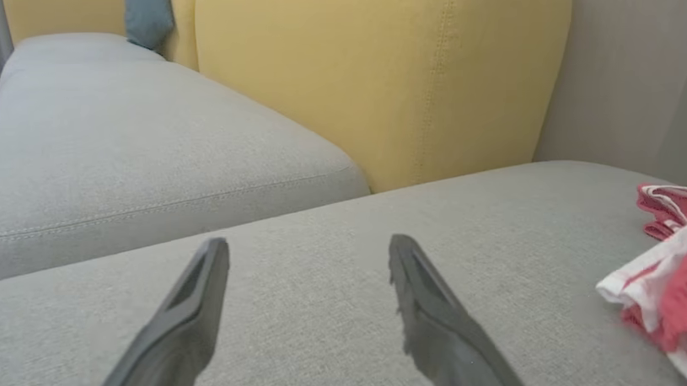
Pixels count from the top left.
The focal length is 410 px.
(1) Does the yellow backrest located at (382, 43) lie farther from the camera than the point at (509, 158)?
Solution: No
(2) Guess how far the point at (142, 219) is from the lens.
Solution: 46.1cm
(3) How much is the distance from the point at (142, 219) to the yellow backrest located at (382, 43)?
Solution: 42.6cm
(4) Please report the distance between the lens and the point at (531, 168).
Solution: 59.6cm
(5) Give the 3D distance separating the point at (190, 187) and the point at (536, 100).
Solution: 56.7cm
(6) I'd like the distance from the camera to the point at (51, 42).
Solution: 170.8cm
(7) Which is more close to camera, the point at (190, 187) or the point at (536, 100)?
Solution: The point at (190, 187)
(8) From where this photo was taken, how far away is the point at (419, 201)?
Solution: 43.3cm
